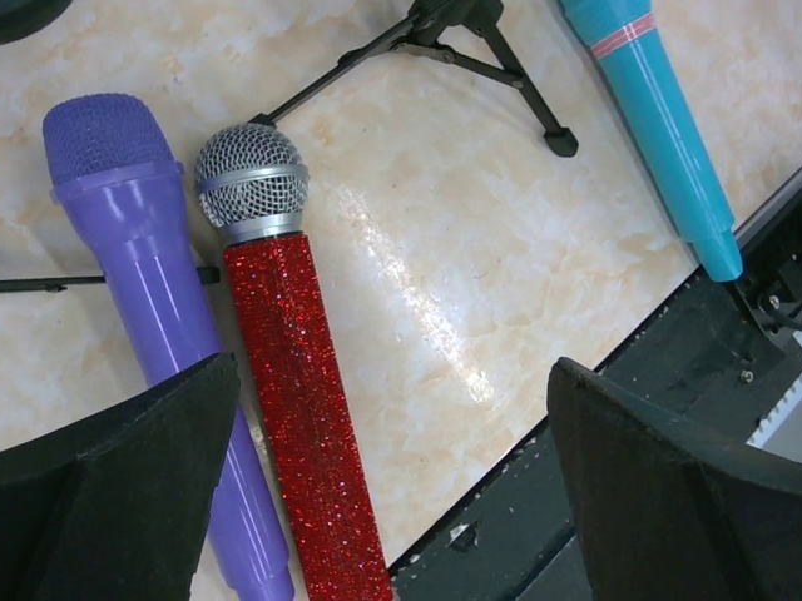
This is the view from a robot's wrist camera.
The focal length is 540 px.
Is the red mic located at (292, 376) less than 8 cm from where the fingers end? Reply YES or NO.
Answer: NO.
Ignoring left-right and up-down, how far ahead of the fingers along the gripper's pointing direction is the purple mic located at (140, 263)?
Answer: About 6.2 cm.
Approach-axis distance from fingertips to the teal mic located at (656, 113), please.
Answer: About 21.5 cm.
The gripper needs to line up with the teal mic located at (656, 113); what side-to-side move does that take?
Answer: Right 16.2 cm.
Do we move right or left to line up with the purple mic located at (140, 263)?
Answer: Left.
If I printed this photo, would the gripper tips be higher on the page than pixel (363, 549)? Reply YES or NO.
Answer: YES.
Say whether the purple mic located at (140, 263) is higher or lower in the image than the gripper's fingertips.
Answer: Higher.
